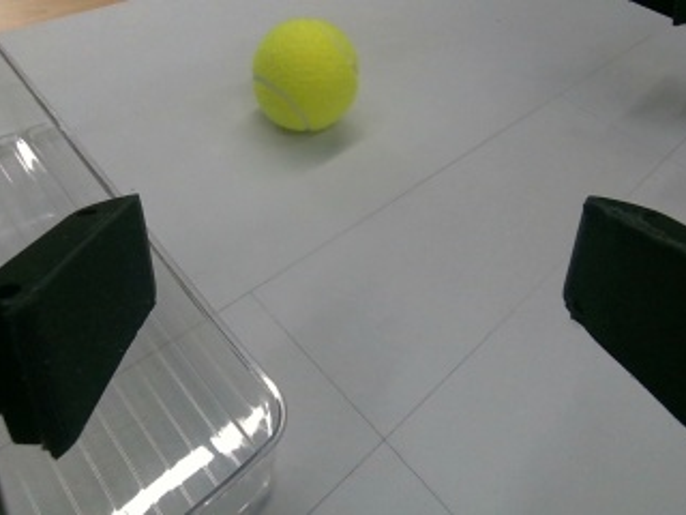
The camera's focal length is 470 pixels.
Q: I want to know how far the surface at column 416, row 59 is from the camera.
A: 386 mm
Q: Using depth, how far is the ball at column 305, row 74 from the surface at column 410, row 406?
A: 186 mm
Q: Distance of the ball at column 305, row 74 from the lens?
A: 263 mm
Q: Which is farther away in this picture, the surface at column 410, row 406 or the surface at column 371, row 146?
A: the surface at column 371, row 146
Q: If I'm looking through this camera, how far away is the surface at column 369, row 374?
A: 209 mm
